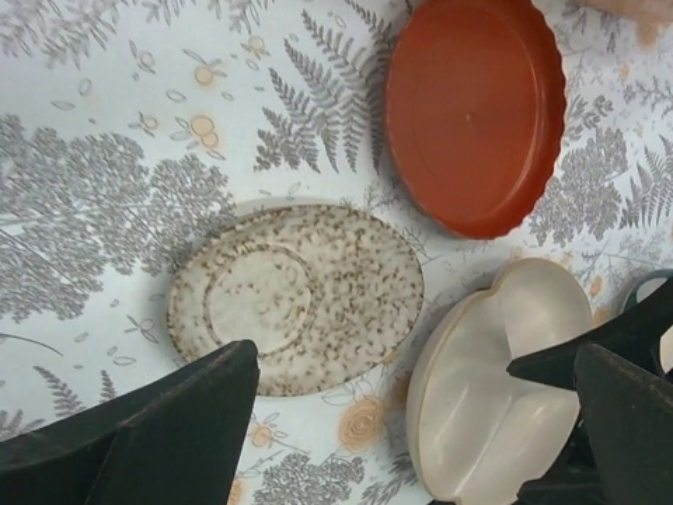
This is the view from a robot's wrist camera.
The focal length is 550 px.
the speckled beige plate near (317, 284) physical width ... 11.4 cm
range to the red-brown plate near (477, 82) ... 38.6 cm
